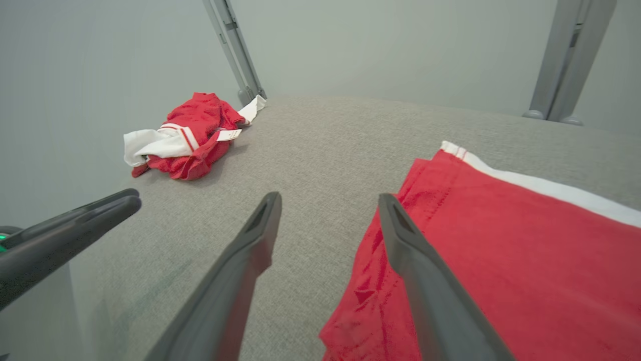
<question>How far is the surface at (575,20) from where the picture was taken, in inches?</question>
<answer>Around 15.4 in.</answer>
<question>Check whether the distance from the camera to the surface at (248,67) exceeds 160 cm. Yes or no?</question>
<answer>No</answer>
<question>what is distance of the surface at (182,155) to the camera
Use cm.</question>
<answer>It's 35.5 cm away.</answer>
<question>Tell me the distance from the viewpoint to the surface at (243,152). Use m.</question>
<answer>Estimated at 0.365 m.</answer>
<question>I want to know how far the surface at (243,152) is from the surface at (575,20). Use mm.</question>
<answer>Best guess: 594 mm.</answer>
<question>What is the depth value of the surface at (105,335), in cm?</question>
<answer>It's about 21.0 cm away.</answer>
